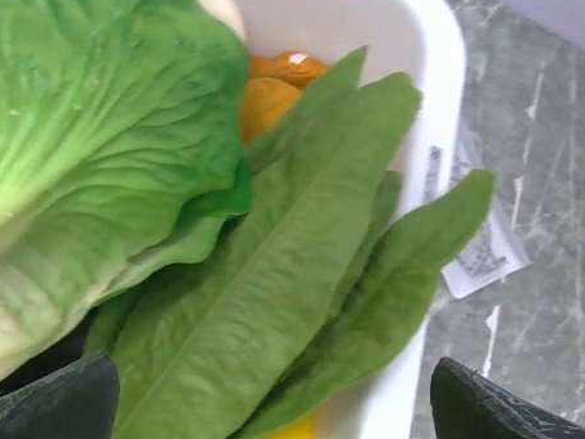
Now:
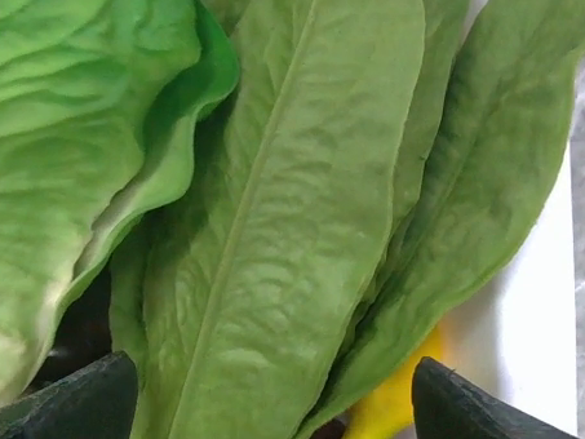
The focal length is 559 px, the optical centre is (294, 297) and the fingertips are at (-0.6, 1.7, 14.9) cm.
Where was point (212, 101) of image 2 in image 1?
[232, 214]
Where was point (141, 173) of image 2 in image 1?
[167, 241]
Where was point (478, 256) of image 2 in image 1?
[363, 362]
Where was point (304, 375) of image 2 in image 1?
[238, 405]
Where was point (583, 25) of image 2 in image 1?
[447, 249]
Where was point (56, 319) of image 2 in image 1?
[84, 312]
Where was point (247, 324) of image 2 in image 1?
[209, 359]
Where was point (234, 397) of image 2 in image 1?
[179, 410]
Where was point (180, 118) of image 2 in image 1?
[204, 217]
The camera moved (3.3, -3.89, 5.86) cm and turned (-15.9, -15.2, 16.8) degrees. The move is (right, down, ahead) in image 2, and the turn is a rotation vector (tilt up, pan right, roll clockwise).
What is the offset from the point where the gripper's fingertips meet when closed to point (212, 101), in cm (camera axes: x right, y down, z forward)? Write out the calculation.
In image 1: (232, 214)
Lens distortion: small
Corrected for the turn = (232, 214) rotated by (15.9, 15.2, -16.8) degrees = (334, 47)
Shift in x = 334 − 212 = 122 px
Pixels from centre = 334 − 294 = 40 px
Depth = (focal length × move right − pixels from centre × move ahead) / shift = (559 × 3.3 − 40 × 5.86) / 122 = (1844.7 − 234.4) / 122 = 1610.3 / 122 = 13.2 cm
Right of the camera = (x − centre x) × depth / focal length = (212 − 294) × 13.2 / 559 = -1.9 cm
Down from the camera = (y − centre y) × depth / focal length = (101 − 297) × 13.2 / 559 = -4.6 cm
Offset = (right, down, depth) − fingertips = (-1.9, -4.6, 13.2) − (-0.6, 1.7, 14.9) = (-1.3, -6.3, -1.7) cm
If I closed now, would that point be between the fingertips? no
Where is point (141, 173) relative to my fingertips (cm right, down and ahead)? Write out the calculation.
In image 1: (167, 241)
Lens distortion: small
Corrected for the turn = (167, 241) rotated by (15.9, 15.2, -16.8) degrees = (279, 101)
Shift in x = 279 − 141 = 138 px
Pixels from centre = 279 − 294 = -15 px
Depth = (focal length × move right − pixels from centre × move ahead) / shift = (559 × 3.3 − (-15) × 5.86) / 138 = (1844.7 − (-87.9)) / 138 = 1932.6 / 138 = 14.0 cm
Right of the camera = (x − centre x) × depth / focal length = (141 − 294) × 14.0 / 559 = -3.8 cm
Down from the camera = (y − centre y) × depth / focal length = (173 − 297) × 14.0 / 559 = -3.1 cm
Offset = (right, down, depth) − fingertips = (-3.8, -3.1, 14.0) − (-0.6, 1.7, 14.9) = (-3.2, -4.8, -0.9) cm
If I closed now, would that point be between the fingertips? no
